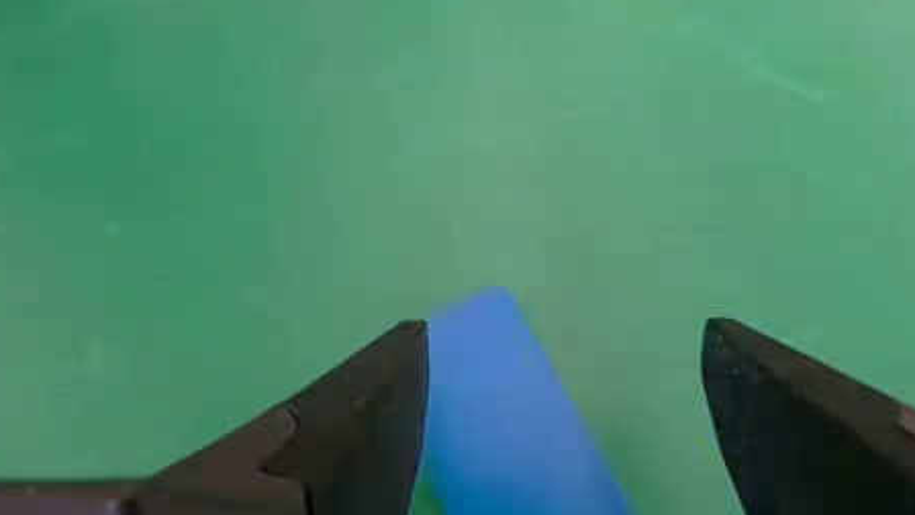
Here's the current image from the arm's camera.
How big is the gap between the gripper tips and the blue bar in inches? about 1.1 inches
